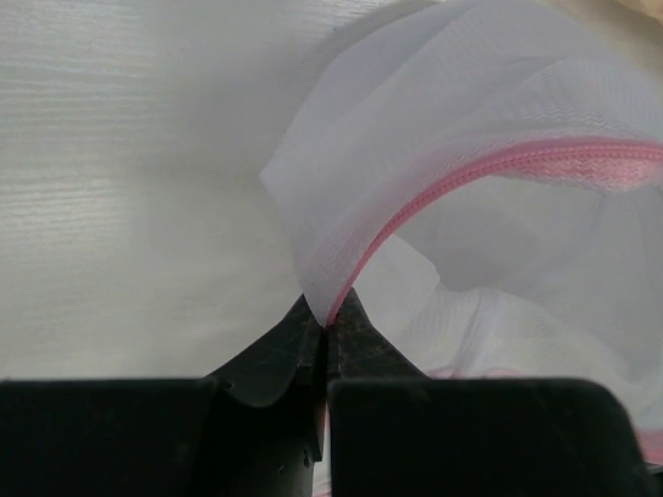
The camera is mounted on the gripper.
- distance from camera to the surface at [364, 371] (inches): 3.1
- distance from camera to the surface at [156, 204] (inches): 7.9
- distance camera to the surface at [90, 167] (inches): 7.5
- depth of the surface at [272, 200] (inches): 8.4
